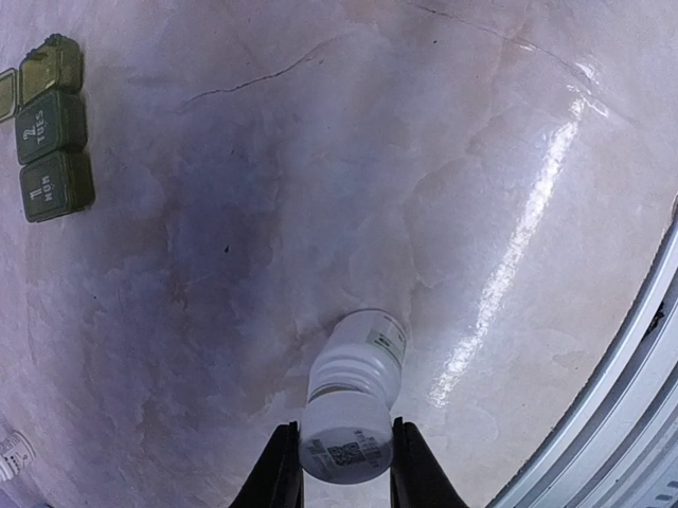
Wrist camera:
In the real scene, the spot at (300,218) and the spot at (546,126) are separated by 9.6 cm, point to point.
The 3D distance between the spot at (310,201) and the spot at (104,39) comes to 13.7 cm.
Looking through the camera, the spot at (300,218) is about 13.8 cm away.
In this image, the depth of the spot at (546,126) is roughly 11.3 cm.
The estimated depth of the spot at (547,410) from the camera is 13.5 cm.
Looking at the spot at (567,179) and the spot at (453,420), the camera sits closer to the spot at (567,179).
